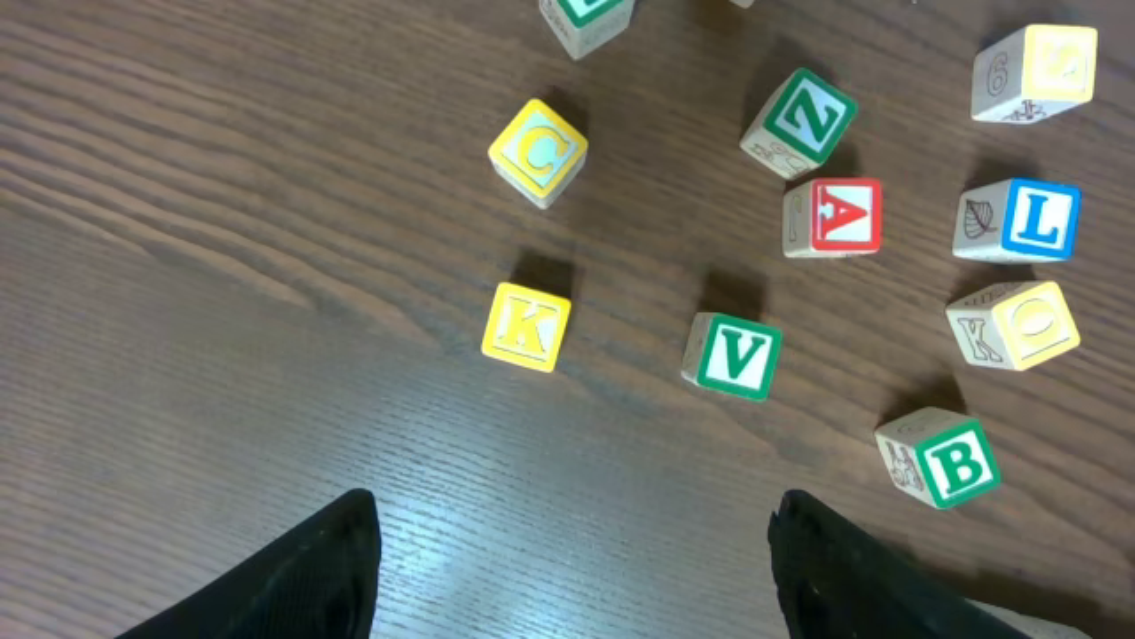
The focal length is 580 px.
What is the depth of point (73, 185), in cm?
25.2
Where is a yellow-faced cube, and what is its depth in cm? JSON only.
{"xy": [529, 313], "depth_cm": 22.8}
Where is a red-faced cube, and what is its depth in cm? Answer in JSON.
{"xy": [834, 206], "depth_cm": 23.1}
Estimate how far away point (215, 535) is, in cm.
25.7
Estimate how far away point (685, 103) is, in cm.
25.8
